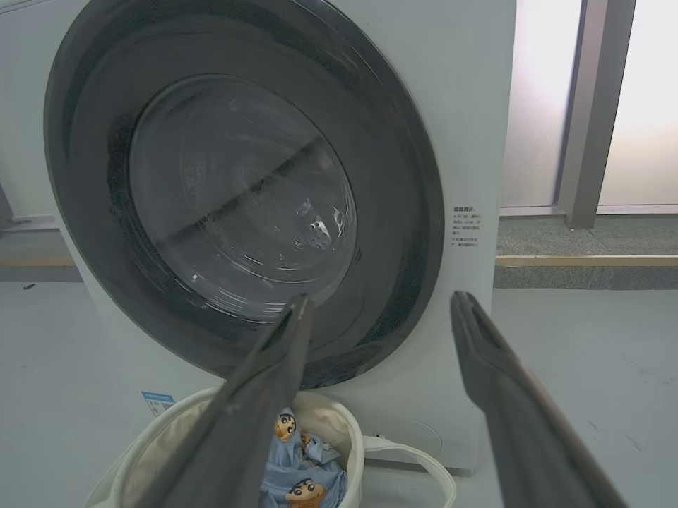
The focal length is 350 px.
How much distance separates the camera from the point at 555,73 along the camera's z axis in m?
1.131

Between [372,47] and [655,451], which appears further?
[655,451]

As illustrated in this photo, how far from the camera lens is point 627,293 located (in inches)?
38.65

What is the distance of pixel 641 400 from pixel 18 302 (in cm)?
207.4

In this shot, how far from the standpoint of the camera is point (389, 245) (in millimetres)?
379

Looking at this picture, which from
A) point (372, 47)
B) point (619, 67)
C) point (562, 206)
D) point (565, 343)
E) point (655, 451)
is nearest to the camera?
point (372, 47)

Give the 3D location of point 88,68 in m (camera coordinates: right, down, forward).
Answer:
(-0.260, -0.193, 0.382)

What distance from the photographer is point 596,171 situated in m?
1.087

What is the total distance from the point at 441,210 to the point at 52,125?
447 millimetres

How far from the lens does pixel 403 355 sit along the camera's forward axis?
0.479 m

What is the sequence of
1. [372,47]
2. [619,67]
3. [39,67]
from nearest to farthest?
[372,47], [39,67], [619,67]

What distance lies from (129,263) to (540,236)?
1182 mm

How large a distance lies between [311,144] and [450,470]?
57.1 centimetres

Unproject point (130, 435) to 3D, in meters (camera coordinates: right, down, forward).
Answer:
(-0.434, 0.379, 0.770)

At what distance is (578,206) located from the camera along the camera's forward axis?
1146 millimetres

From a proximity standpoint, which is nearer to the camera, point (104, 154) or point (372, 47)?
point (372, 47)

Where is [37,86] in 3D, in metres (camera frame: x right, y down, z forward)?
(-0.364, -0.203, 0.445)

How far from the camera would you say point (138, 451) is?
47.3 cm

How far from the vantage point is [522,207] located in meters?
1.346

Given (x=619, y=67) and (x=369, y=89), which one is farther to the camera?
(x=619, y=67)

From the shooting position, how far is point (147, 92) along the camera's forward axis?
0.407 meters

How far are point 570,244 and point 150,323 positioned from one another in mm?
1177

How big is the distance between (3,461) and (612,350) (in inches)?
54.04
